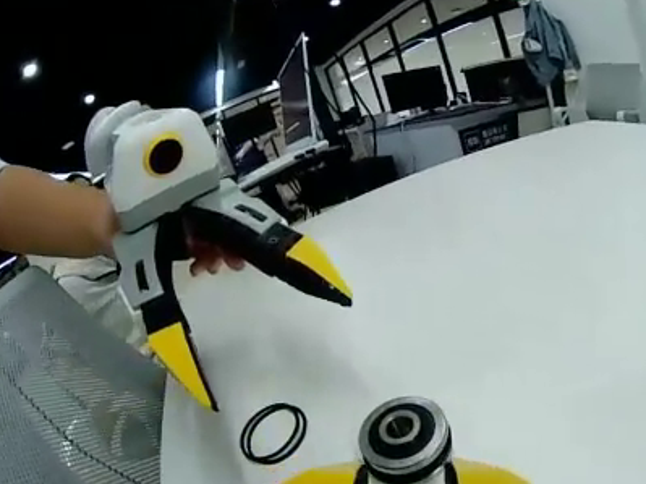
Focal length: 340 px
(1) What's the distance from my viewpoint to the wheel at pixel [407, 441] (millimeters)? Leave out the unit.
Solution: 125
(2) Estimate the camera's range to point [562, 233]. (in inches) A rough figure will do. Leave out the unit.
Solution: 10
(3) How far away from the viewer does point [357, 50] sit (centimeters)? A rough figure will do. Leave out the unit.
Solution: 452
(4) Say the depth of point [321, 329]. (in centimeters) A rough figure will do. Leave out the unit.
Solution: 28
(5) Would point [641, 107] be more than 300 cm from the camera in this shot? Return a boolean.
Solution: False
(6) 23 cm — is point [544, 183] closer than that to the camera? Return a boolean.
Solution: False
